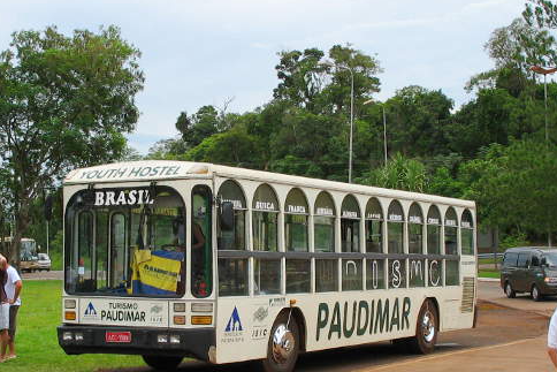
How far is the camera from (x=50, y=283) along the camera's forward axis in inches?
1866

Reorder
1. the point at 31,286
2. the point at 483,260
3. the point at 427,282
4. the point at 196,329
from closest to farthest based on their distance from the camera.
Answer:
the point at 196,329 → the point at 427,282 → the point at 31,286 → the point at 483,260

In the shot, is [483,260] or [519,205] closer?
[519,205]

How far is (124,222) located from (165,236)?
0.68 metres

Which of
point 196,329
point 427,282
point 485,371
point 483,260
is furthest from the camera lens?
point 483,260

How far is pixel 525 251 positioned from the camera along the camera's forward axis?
36.5 meters

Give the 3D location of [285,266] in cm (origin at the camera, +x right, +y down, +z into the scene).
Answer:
(10, 116, 1374)

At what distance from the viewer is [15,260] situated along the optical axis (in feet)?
159

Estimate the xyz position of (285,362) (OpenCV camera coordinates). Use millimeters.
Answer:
(105, 2539, 13777)

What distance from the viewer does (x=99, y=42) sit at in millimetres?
50161

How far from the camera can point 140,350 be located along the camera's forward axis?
12376 millimetres

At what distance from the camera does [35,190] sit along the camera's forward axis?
4887cm

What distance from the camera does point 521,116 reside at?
158 ft

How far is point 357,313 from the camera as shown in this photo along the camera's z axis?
15556mm

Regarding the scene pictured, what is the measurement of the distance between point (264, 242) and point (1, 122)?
1464 inches

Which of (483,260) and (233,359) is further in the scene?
(483,260)

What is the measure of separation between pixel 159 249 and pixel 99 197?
4.00 ft

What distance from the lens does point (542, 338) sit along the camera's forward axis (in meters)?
21.4

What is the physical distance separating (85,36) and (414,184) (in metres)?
20.1

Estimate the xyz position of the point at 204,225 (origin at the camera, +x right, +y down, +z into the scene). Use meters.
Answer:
(-0.96, 0.51, 12.34)

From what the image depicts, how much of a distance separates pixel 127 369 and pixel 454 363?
5.35 m

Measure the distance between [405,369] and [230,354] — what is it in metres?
3.72

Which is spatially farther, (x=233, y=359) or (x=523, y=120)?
(x=523, y=120)
